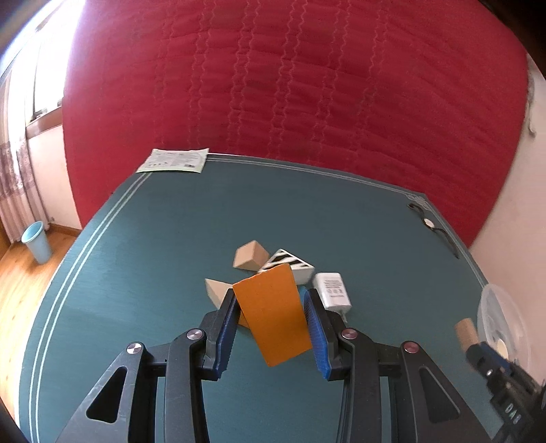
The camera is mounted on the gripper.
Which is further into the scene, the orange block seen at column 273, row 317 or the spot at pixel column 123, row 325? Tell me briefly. The spot at pixel column 123, row 325 lies farther out.
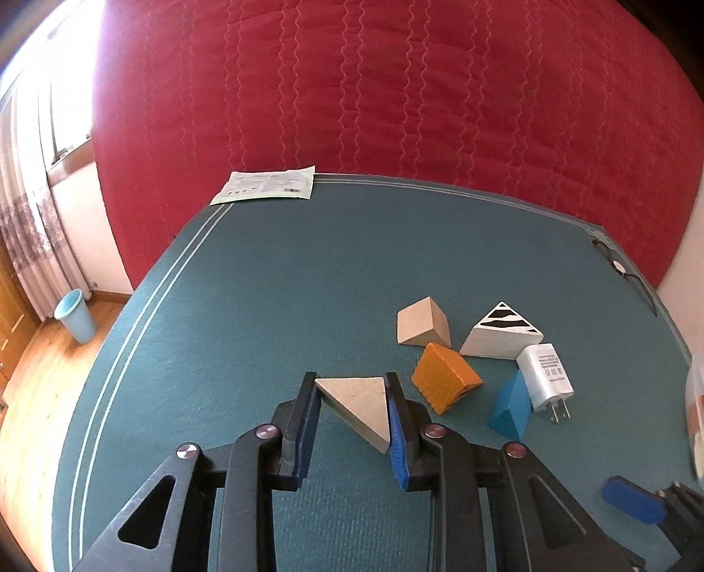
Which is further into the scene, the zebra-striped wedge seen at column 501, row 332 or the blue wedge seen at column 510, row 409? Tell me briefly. The zebra-striped wedge lies farther out.
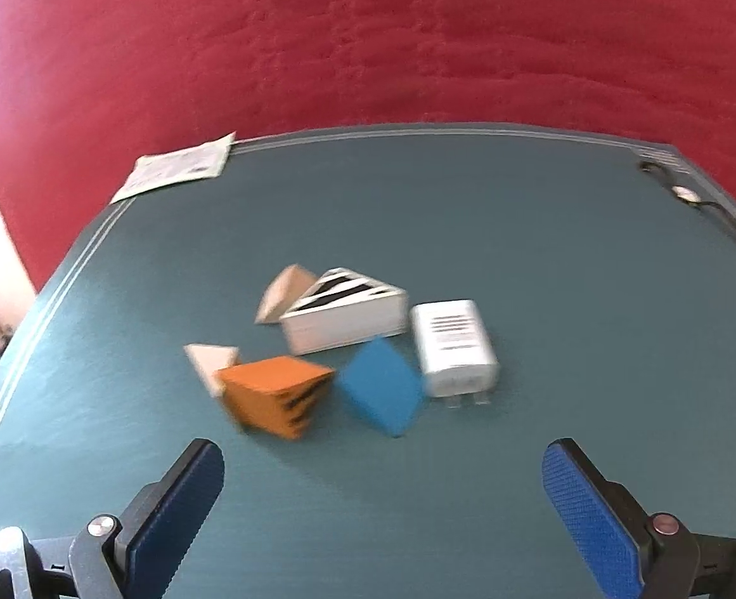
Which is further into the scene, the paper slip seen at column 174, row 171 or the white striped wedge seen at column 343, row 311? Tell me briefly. The paper slip lies farther out.
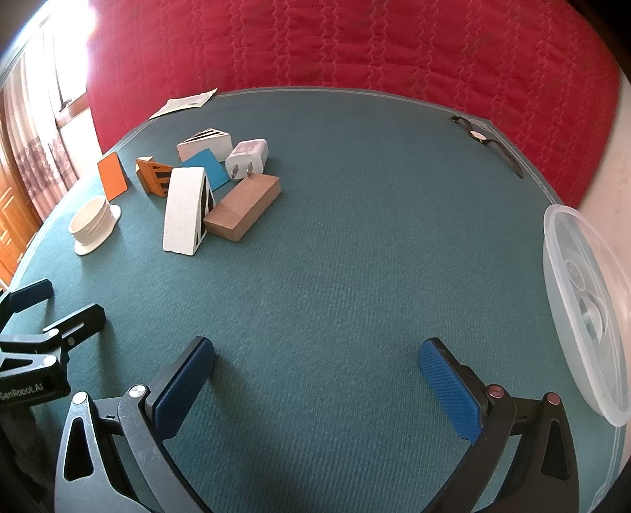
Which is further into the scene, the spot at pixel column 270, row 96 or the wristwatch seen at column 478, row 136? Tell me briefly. The spot at pixel column 270, row 96 lies farther out.
